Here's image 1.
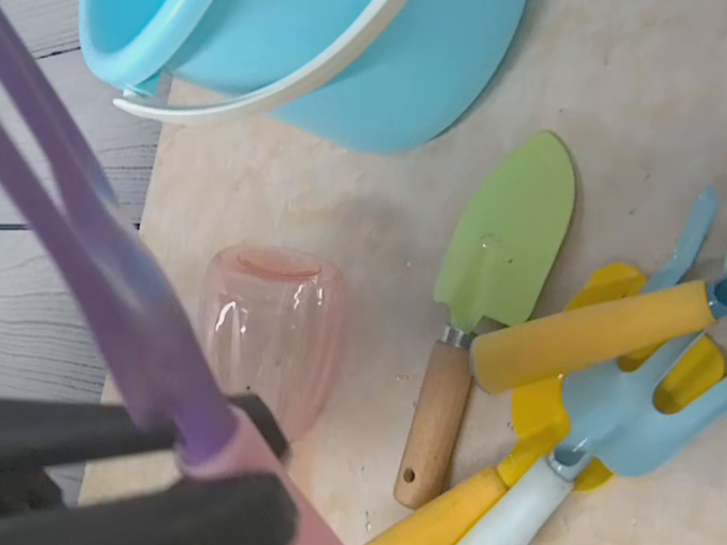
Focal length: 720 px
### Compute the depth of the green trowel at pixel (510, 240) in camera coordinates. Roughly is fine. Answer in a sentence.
From the viewpoint of this photo, the green trowel at pixel (510, 240) is 0.35 metres away.

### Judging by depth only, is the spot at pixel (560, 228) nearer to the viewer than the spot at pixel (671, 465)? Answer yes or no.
No

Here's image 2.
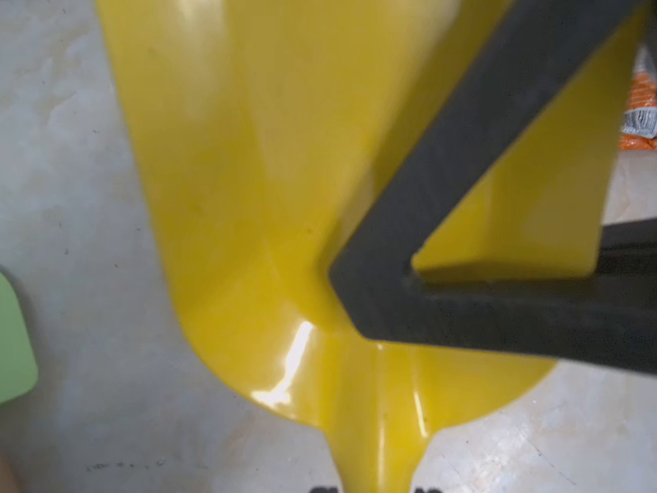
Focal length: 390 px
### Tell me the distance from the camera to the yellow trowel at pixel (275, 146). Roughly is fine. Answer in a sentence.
From the viewpoint of this photo, the yellow trowel at pixel (275, 146) is 0.06 metres away.

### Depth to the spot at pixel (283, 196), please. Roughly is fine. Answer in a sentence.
The spot at pixel (283, 196) appears at a camera distance of 0.07 metres.

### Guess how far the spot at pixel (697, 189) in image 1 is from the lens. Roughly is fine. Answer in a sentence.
The spot at pixel (697, 189) in image 1 is at a depth of 0.29 metres.

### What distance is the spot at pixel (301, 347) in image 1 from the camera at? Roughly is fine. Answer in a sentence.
The spot at pixel (301, 347) in image 1 is at a depth of 0.40 metres.

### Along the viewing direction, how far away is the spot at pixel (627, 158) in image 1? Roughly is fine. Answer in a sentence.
The spot at pixel (627, 158) in image 1 appears at a camera distance of 0.32 metres.

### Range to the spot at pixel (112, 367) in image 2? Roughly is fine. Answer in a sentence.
The spot at pixel (112, 367) in image 2 lies at roughly 0.20 metres from the camera.

